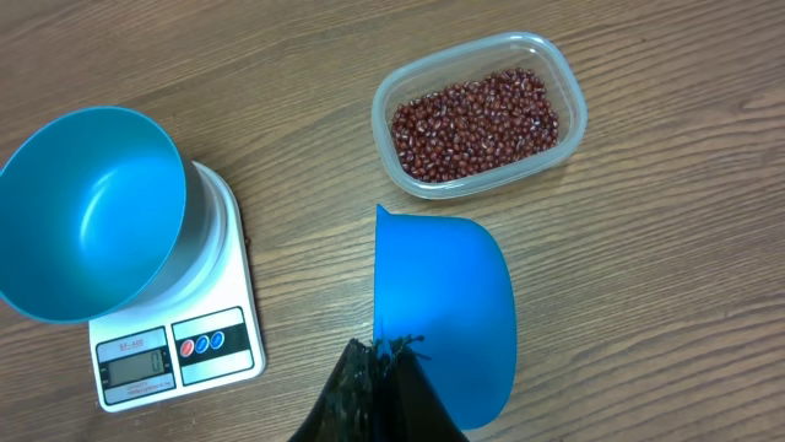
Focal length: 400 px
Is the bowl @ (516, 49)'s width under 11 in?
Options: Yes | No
Yes
